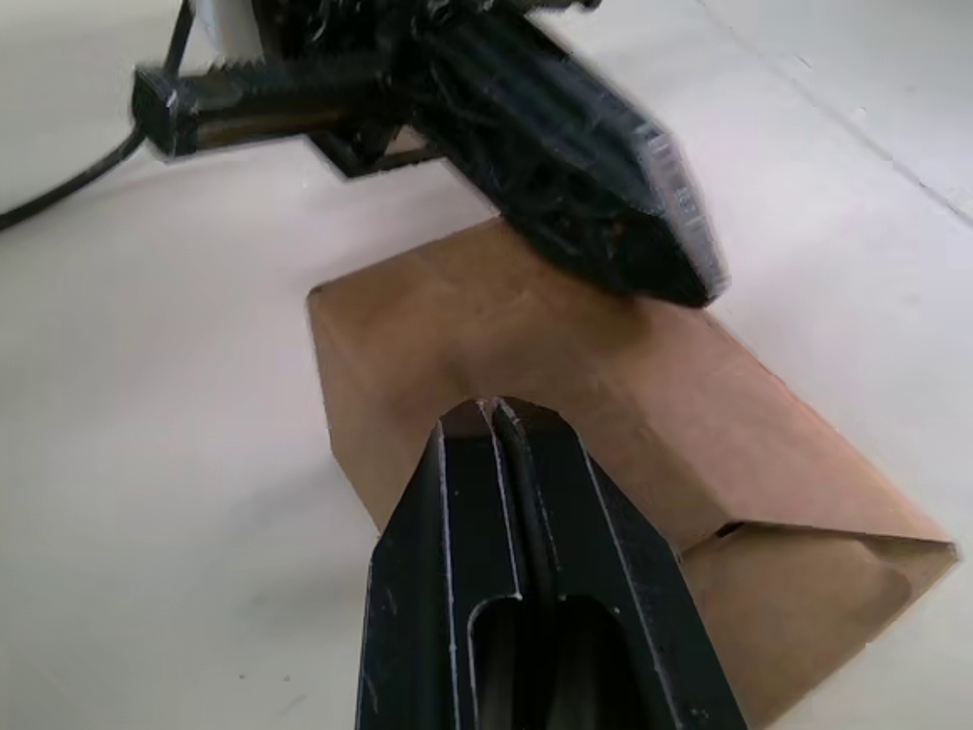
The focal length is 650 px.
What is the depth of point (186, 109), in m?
0.11
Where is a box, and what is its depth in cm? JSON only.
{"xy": [808, 553], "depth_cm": 9.8}
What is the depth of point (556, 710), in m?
0.06
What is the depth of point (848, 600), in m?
0.10
